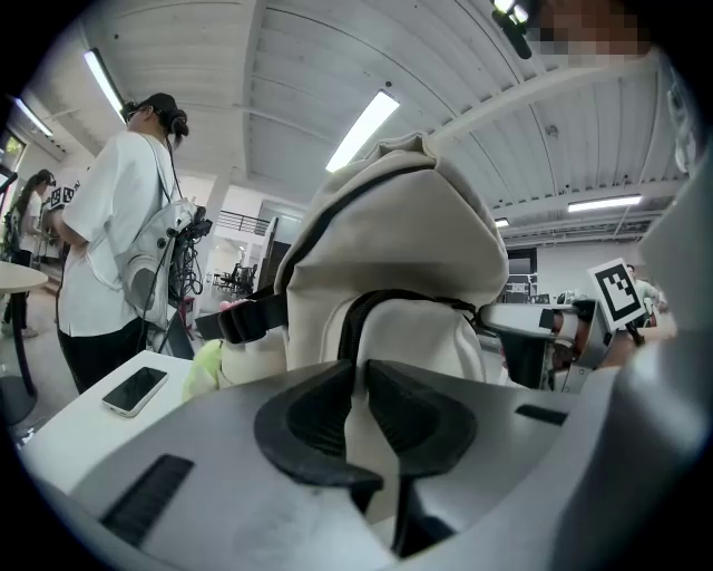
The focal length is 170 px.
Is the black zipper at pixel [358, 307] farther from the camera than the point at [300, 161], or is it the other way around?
the point at [300, 161]
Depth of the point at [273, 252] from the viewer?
4993 millimeters
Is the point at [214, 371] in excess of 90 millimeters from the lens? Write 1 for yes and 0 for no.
1
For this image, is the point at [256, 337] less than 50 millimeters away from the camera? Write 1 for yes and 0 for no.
0
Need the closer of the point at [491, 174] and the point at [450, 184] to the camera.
the point at [450, 184]
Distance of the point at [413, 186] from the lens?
89 millimeters
